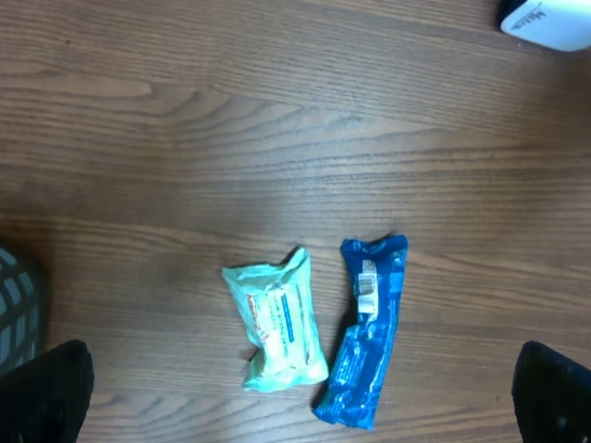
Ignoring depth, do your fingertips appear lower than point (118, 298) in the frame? Yep.
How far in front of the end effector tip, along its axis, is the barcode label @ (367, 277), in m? The barcode label @ (367, 277) is 0.232 meters ahead.
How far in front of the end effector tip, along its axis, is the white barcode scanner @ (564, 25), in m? The white barcode scanner @ (564, 25) is 0.312 meters ahead.
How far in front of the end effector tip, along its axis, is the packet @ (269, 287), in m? The packet @ (269, 287) is 0.217 meters ahead.
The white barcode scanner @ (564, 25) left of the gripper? nope
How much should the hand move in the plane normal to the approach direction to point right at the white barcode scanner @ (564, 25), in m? Aligning the claw with the white barcode scanner @ (564, 25) in the gripper frame takes 0.230 meters right and 0.075 meters up.
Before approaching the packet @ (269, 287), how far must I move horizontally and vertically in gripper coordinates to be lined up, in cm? In the gripper's frame, pointing the fingers straight at the packet @ (269, 287) calls for a shift of 2.5 centimeters left and 13.1 centimeters down.
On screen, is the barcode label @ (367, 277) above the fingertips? Yep.
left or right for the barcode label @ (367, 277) Right, I think.
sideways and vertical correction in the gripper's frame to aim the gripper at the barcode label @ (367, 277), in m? In the gripper frame, pointing the fingers straight at the barcode label @ (367, 277) calls for a shift of 0.063 meters right and 0.131 meters down.
